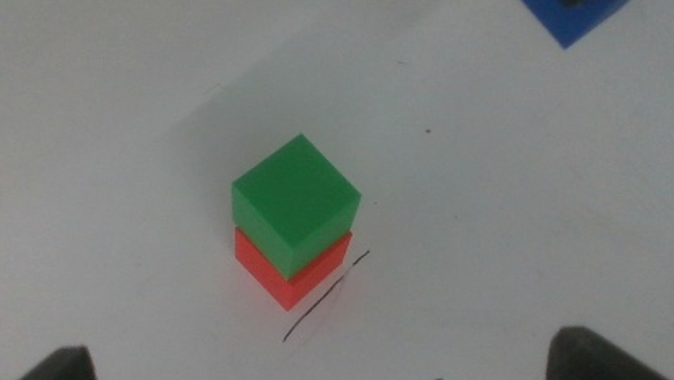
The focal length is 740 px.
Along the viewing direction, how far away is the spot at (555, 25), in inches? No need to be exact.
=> 15 in
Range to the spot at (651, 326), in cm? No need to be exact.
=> 50 cm
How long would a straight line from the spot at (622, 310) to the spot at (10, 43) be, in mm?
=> 482 mm
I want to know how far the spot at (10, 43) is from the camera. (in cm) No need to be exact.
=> 56 cm
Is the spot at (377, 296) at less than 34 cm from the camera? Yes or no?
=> no
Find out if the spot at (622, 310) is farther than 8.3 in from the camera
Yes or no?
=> yes
